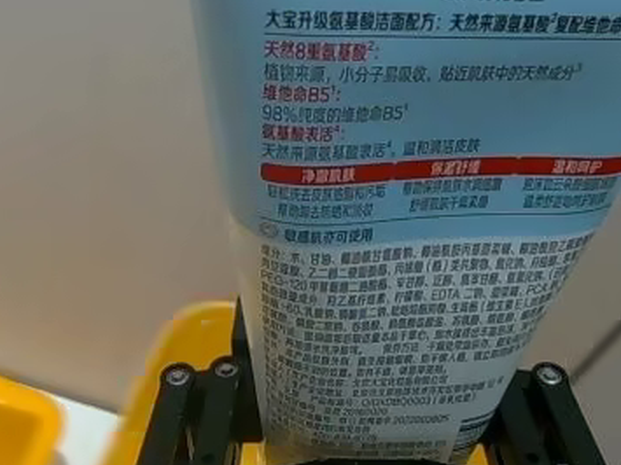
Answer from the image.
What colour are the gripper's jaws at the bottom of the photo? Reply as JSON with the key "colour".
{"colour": "black"}
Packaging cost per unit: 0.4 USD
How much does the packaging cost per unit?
0.4 USD per unit
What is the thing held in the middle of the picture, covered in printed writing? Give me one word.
Tube
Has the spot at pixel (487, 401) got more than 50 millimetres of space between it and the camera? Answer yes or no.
yes
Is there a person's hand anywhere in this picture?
No, there is no hand in the picture.
